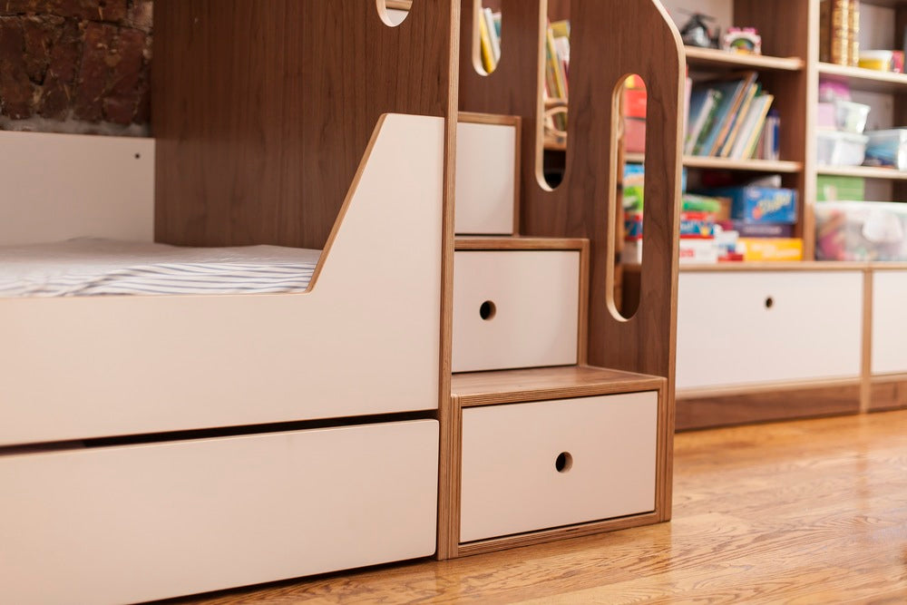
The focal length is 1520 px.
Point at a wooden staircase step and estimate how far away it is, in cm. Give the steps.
Position in the image: (547, 384)
Opposite edges: (451, 389), (665, 380)
Apparent size = √((665 − 451)² + (389 − 380)²) = 214 px
Real size ≈ 35.3 cm
Depth = focal length × real size ÷ apparent size = 1520 × 35.3 ÷ 214 = 250.7 cm
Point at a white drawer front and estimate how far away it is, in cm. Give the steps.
Position in the image: (534, 453)
Opposite edges: (463, 486), (654, 441)
Apparent size = √((654 − 463)² + (486 − 441)²) = 196 px
Real size ≈ 31.6 cm
Depth = focal length × real size ÷ apparent size = 1520 × 31.6 ÷ 196 = 245.1 cm
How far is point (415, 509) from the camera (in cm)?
232.0
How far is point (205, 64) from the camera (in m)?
2.941
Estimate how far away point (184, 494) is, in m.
2.149
